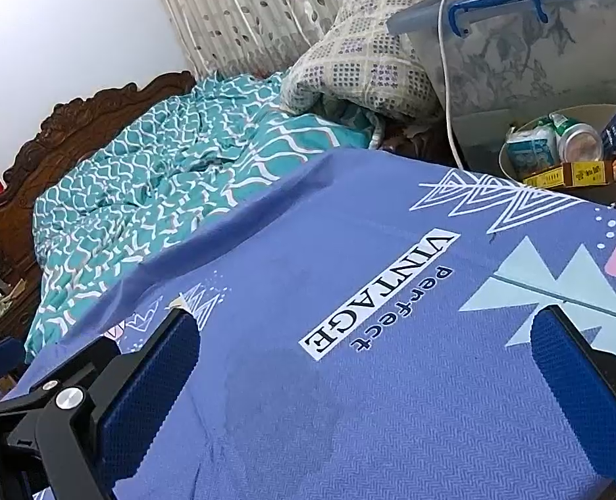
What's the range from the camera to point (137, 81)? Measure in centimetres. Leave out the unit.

221.2

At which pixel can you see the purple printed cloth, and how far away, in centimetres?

(398, 373), 27.0cm

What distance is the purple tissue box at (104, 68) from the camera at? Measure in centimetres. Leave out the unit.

purple tissue box not found

